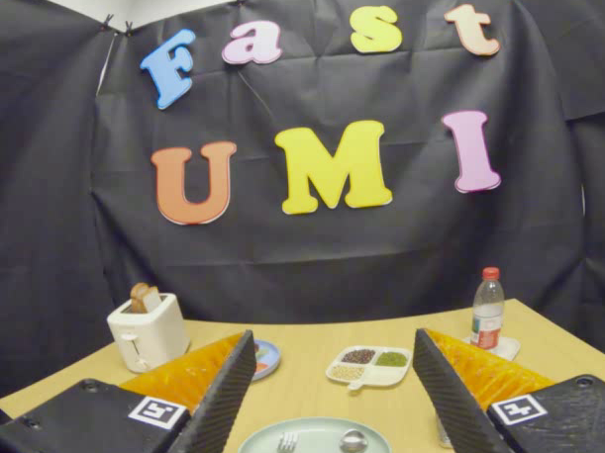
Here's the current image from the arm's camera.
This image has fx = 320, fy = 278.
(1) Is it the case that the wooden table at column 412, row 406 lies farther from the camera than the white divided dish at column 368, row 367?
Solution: No
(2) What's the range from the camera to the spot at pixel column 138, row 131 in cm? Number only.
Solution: 100.7
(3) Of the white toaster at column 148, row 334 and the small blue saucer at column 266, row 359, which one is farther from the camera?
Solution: small blue saucer
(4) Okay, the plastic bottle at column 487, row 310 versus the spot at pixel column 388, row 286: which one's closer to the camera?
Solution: plastic bottle at column 487, row 310
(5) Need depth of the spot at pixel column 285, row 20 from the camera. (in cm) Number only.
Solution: 96.0
